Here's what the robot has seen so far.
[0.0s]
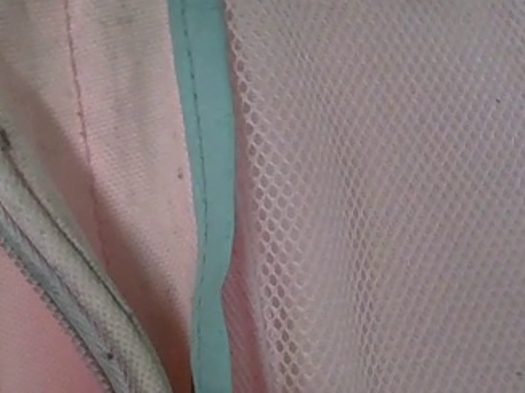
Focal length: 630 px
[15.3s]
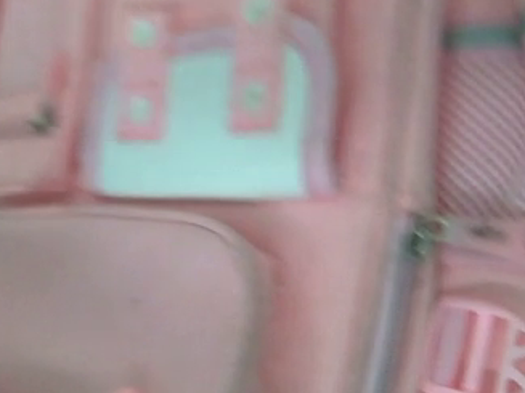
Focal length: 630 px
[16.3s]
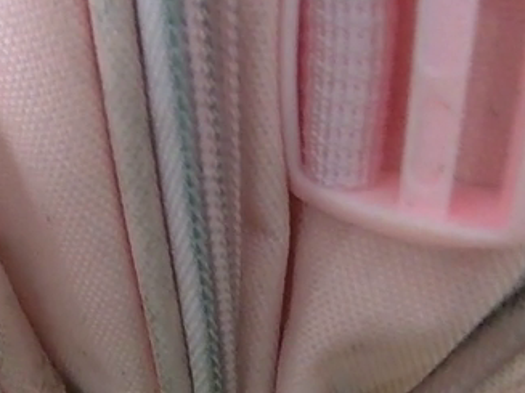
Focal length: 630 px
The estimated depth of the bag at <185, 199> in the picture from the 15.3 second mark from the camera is 249 mm.
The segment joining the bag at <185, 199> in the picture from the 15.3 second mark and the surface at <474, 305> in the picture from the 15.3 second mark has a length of 109 mm.
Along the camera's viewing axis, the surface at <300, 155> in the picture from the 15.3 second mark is 223 mm out.
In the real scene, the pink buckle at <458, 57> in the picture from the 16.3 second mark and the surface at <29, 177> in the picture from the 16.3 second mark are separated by 48 mm, point to point.
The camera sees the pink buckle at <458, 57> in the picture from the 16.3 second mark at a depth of 67 mm.
